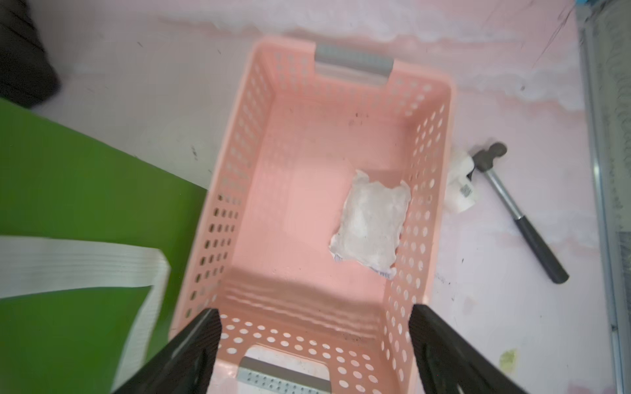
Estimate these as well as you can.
**What forward advance puts the fingertips level with the pink basket at pixel (314, 126)? (in centimeters) Use a full sentence.**
To be level with the pink basket at pixel (314, 126), the gripper must still advance 24.4 centimeters.

**Tell me if the tool tip is pointed at the pink basket at pixel (314, 126) with no more than 1 centimeter of miss.**
No.

